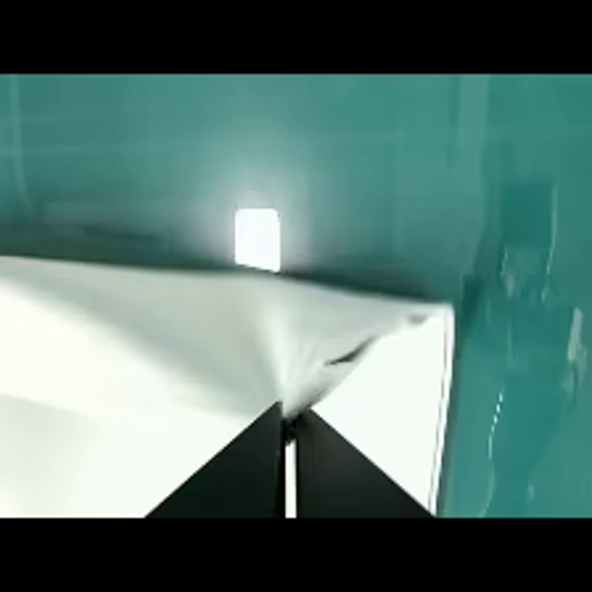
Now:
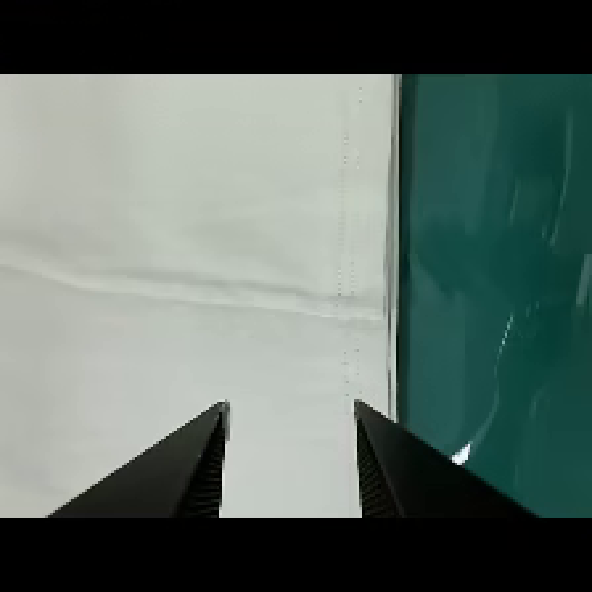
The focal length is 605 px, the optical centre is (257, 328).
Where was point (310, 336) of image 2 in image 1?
out of view
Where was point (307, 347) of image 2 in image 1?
out of view
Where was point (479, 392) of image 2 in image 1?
out of view
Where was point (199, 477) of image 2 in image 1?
on the gripper
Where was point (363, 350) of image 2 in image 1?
out of view
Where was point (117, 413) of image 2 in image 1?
out of view
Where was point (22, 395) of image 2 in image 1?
out of view
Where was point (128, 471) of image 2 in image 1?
on the gripper
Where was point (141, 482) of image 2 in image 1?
on the gripper
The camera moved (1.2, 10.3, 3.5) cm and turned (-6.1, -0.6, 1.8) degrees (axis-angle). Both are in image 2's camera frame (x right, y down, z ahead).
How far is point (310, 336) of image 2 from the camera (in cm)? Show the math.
Same point in image 1: out of view, so can't triangulate
Depth ~ 29.9 cm
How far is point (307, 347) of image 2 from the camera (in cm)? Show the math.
Same point in image 1: out of view, so can't triangulate
Depth ~ 30.2 cm
